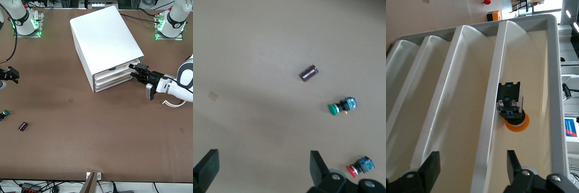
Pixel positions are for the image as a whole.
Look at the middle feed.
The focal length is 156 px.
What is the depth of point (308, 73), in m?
0.47
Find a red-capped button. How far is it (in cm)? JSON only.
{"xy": [359, 167], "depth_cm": 51.9}
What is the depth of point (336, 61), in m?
0.49
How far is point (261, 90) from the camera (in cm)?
50.8
